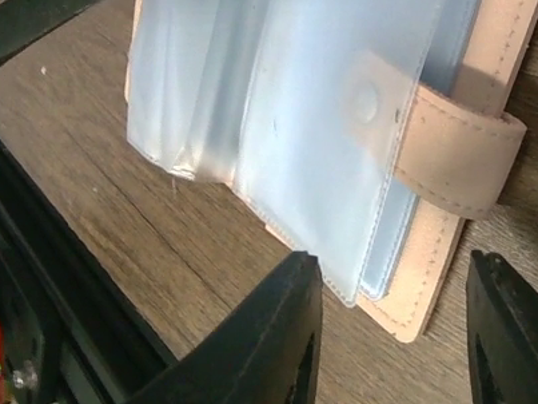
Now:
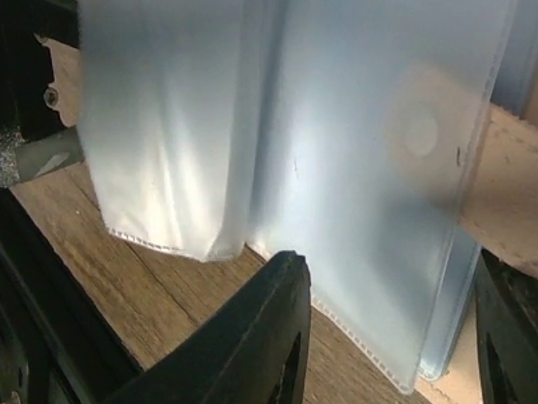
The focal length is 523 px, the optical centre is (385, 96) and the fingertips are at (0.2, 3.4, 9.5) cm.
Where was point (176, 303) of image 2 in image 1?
[191, 269]
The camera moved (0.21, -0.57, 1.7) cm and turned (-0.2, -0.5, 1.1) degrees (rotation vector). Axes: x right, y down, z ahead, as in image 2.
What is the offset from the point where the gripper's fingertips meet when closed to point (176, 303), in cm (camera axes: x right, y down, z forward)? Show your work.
Same point in image 1: (191, 269)
Lens distortion: small
With the camera's turn undone = (191, 269) rotated by (0.2, 0.5, -1.1) degrees = (200, 270)
Shift in y = 270 - 303 = -33 px
Pixels from centre = 270 - 96 = 174 px
Depth = (focal length × move down - pixels from centre × move ahead) / shift = (523 × (-0.57) - 174 × 1.7) / (-33) = (-298.11 - 295.8) / (-33) = -593.91 / (-33) = 18.0 cm
Right of the camera = (x - centre x) × depth / focal length = (176 - 385) × 18.0 / 523 = -7.2 cm
Down from the camera = (y - centre y) × depth / focal length = (303 - 96) × 18.0 / 523 = 7.1 cm
Offset = (right, down, depth) - fingertips = (-7.2, 7.1, 18.0) - (0.2, 3.4, 9.5) = (-7.4, 3.7, 8.5) cm
Between the fingers? no
